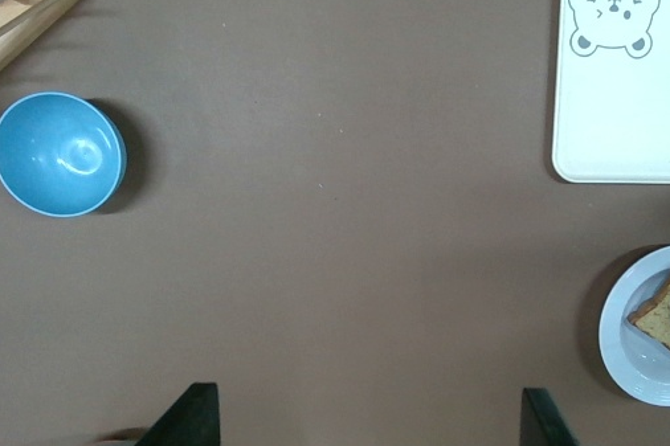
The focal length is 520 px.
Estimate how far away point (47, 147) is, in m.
0.578
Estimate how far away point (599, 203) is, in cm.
65.9
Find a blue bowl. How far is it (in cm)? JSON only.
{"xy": [60, 152], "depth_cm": 58.5}
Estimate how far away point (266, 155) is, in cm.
61.9
